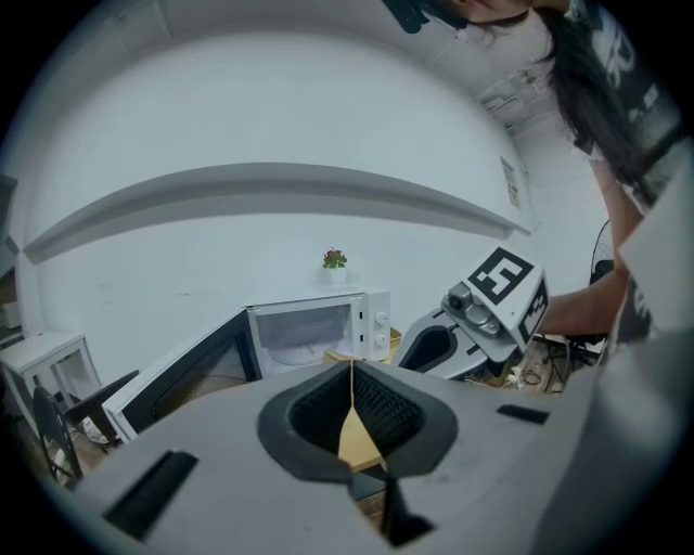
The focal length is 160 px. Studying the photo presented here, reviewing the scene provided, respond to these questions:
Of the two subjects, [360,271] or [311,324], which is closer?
[311,324]

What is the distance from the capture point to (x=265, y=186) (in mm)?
663

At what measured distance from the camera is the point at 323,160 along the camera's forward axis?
0.586 m

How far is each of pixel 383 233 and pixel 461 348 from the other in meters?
0.798

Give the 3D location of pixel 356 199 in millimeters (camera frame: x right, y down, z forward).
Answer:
(43, -399, 808)

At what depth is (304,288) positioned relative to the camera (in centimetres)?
68.0

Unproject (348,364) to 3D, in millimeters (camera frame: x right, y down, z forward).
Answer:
(0, 59, 101)

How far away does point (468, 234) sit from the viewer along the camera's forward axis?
3.701 ft

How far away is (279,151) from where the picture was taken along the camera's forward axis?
530 millimetres

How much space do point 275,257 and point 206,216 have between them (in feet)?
1.285

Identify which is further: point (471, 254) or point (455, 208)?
point (471, 254)

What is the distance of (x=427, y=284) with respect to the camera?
996mm

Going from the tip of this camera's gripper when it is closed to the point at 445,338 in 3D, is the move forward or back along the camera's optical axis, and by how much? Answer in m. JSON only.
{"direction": "forward", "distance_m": 0.058}

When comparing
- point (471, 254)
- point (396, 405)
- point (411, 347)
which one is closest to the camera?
point (396, 405)

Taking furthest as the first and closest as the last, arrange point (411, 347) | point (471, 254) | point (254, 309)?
point (471, 254) > point (254, 309) > point (411, 347)

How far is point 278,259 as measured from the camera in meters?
0.706

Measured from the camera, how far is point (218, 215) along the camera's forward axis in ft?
1.988

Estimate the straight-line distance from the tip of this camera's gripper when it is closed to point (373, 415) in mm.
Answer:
43

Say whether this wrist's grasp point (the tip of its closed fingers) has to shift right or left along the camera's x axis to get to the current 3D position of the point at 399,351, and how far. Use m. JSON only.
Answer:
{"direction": "right", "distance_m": 0.055}

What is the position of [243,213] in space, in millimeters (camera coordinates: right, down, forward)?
(-475, -288, 643)

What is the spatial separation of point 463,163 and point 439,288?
922 mm

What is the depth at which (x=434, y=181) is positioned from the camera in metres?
0.777

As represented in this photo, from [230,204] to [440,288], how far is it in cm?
131.8

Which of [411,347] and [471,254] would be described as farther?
[471,254]

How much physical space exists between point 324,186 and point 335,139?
231 millimetres

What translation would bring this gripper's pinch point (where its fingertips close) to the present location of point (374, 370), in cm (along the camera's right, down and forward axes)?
(0.9, 0.6, -1.7)

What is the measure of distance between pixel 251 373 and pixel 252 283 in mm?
434
